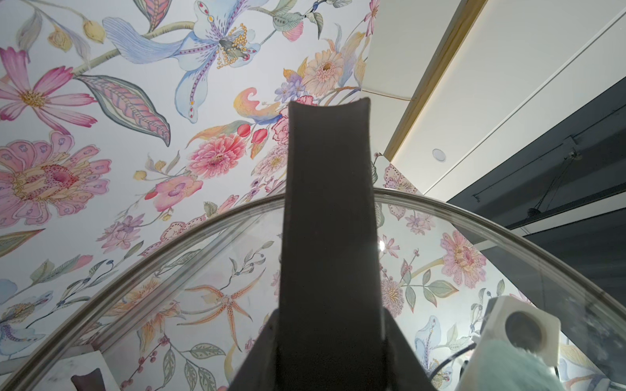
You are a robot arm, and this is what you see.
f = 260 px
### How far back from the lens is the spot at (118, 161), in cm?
~41.0 cm

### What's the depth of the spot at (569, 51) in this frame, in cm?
~117.4 cm

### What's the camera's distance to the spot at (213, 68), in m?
~0.397 m

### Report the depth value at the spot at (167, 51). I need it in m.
~0.335 m

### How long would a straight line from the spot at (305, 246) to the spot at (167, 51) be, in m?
~0.357 m

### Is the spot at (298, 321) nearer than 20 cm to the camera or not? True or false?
True

